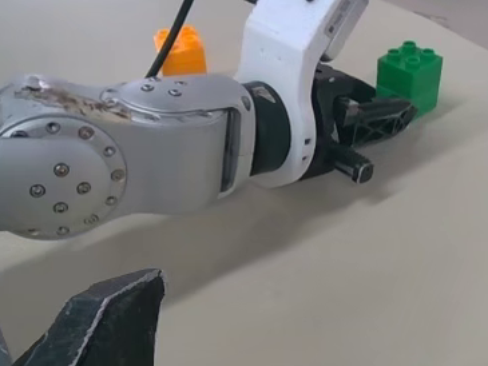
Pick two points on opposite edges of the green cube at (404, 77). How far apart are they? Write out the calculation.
Physical size: about 4.0 cm
Opposite edges: (377, 73), (438, 82)
Size in the image = sqrt((438 - 377)^2 + (82 - 73)^2) = 62 px
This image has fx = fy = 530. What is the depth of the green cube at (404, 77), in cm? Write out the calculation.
Distance from the camera = focal length * physical size / size in the image = 530 * 4.0 / 62 = 34.2 cm
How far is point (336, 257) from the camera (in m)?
0.27
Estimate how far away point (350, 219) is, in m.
0.28
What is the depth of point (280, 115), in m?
0.26
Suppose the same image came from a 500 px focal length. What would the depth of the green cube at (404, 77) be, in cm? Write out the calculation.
Distance from the camera = focal length * physical size / size in the image = 500 * 4.0 / 62 = 32.3 cm
